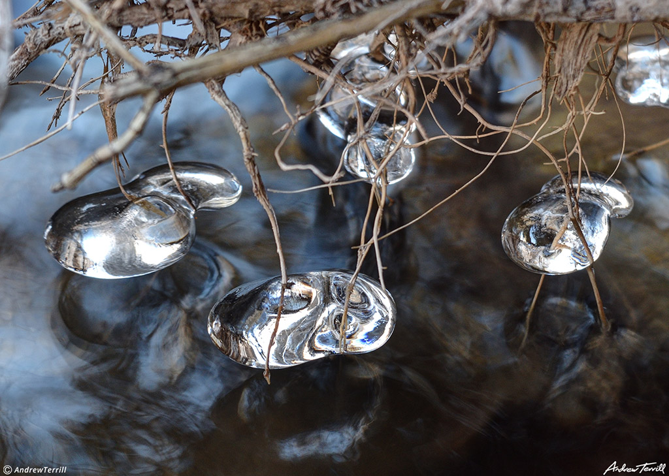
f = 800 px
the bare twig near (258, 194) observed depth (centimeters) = 21
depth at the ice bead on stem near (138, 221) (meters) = 0.28
